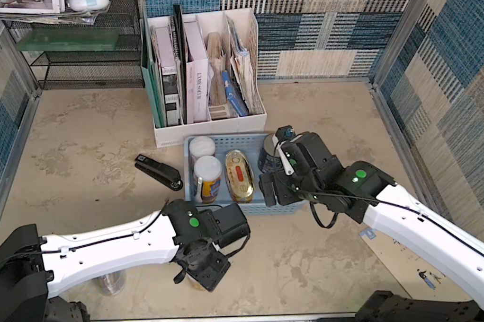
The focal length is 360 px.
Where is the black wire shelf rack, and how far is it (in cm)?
(109, 50), 96.2 cm
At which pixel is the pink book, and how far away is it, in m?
(196, 47), 0.964 m
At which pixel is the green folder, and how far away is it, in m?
(153, 77), 0.867 m
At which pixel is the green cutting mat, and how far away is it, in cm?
(39, 39), 99.4 cm
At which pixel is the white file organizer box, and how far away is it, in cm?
(209, 69), 95.8 cm
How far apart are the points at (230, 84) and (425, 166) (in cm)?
61.3
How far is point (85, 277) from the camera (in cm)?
44.6
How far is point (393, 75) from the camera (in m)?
1.184
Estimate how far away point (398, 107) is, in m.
1.165
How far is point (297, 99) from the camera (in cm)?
118.9
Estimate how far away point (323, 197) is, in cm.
57.2
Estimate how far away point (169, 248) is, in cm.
50.0
